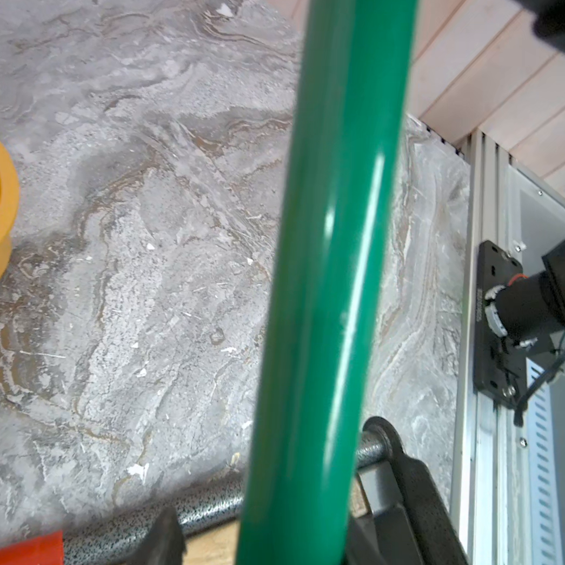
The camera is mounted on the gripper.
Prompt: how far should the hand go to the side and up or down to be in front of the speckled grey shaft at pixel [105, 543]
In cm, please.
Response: 8.0 cm left, then 10.6 cm down.

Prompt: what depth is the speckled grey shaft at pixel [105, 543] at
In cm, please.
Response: 19.7 cm.

